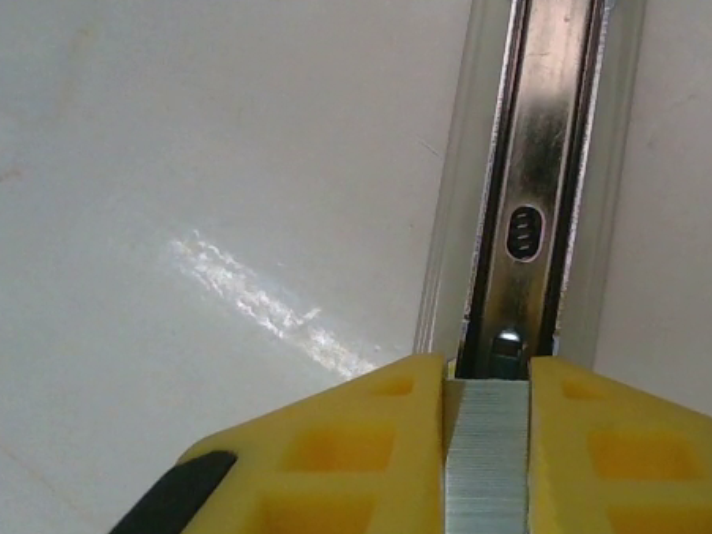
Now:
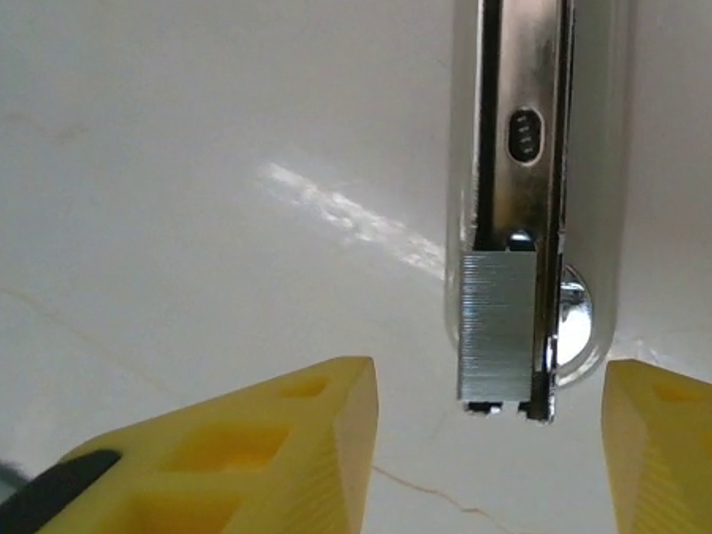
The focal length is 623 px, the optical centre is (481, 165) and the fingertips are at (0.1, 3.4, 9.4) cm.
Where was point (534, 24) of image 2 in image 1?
[544, 123]
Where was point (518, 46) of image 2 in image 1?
[526, 143]
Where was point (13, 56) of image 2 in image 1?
out of view
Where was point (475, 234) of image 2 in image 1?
[467, 329]
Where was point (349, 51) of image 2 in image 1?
[335, 127]
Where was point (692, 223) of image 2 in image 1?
[665, 342]
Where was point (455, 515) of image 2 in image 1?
out of view
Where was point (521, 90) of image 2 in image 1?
[525, 187]
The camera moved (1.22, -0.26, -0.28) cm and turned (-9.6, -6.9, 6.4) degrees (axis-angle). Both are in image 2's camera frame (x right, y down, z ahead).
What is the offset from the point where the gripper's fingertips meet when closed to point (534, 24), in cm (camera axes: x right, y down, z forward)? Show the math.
In image 1: (544, 123)
Lens distortion: small
Corrected for the turn = (544, 123) rotated by (9.6, 6.9, -6.4) degrees = (613, 3)
Disparity in x = 613 - 534 = 79 px
Pixels from centre = 613 - 481 = 132 px
Depth = (focal length · move right - pixels from centre · move ahead) / disparity = (623 · 1.22 - 132 · (-0.28)) / 79 = (760.06 - (-36.96)) / 79 = 797.02 / 79 = 10.1 cm
Right of the camera = (x - centre x) · depth / focal length = (534 - 481) · 10.1 / 623 = 0.9 cm
Down from the camera = (y - centre y) · depth / focal length = (24 - 165) · 10.1 / 623 = -2.3 cm
Offset = (right, down, depth) - fingertips = (0.9, -2.3, 10.1) - (0.1, 3.4, 9.4) = (0.8, -5.7, 0.7) cm
Between the fingers? no
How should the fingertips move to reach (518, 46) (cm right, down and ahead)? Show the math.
In image 1: (526, 143)
Lens distortion: small
Corrected for the turn = (526, 143) rotated by (9.6, 6.9, -6.4) degrees = (595, 26)
Disparity in x = 595 - 518 = 77 px
Pixels from centre = 595 - 481 = 114 px
Depth = (focal length · move right - pixels from centre · move ahead) / disparity = (623 · 1.22 - 114 · (-0.28)) / 77 = (760.06 - (-31.92)) / 77 = 791.98 / 77 = 10.3 cm
Right of the camera = (x - centre x) · depth / focal length = (518 - 481) · 10.3 / 623 = 0.6 cm
Down from the camera = (y - centre y) · depth / focal length = (46 - 165) · 10.3 / 623 = -2.0 cm
Offset = (right, down, depth) - fingertips = (0.6, -2.0, 10.3) - (0.1, 3.4, 9.4) = (0.5, -5.4, 0.9) cm
Between the fingers? no
